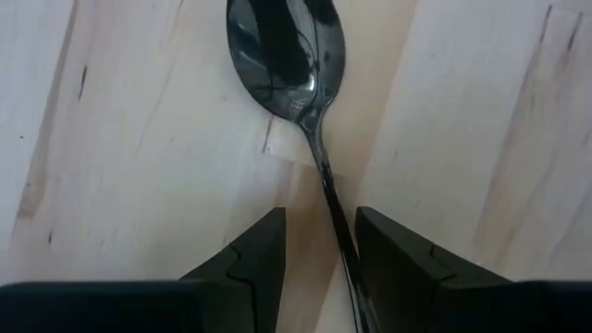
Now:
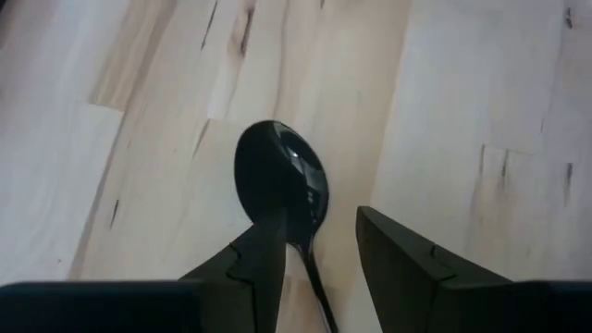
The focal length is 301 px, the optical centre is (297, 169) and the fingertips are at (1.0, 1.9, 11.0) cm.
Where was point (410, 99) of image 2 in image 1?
out of view
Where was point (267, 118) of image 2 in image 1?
out of view
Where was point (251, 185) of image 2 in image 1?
[247, 53]
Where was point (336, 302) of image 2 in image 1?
[347, 195]
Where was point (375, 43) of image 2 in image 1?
out of view
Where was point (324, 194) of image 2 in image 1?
[339, 60]
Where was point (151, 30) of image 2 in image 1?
out of view
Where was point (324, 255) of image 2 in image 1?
[334, 135]
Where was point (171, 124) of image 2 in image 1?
out of view
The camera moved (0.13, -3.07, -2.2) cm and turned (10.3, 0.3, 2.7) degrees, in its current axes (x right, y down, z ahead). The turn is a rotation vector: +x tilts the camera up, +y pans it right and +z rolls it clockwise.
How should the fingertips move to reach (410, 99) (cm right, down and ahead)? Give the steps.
Match in image 1: out of view, so can't triangulate
Depth ~ 14.2 cm
Right of the camera = (x - centre x) * depth / focal length = (410 - 297) * 14.2 / 301 = 5.3 cm
Down from the camera = (y - centre y) * depth / focal length = (99 - 169) * 14.2 / 301 = -3.3 cm
Offset = (right, down, depth) - fingertips = (5.3, -3.3, 14.2) - (1.0, 1.9, 11.0) = (4.3, -5.2, 3.2) cm
Would closing now pinch that exact spot? no
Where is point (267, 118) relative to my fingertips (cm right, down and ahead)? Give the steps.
Match in image 1: out of view, so can't triangulate
Depth ~ 14.6 cm
Right of the camera = (x - centre x) * depth / focal length = (267 - 297) * 14.6 / 301 = -1.5 cm
Down from the camera = (y - centre y) * depth / focal length = (118 - 169) * 14.6 / 301 = -2.5 cm
Offset = (right, down, depth) - fingertips = (-1.5, -2.5, 14.6) - (1.0, 1.9, 11.0) = (-2.5, -4.4, 3.6) cm
Would closing now pinch that exact spot? no
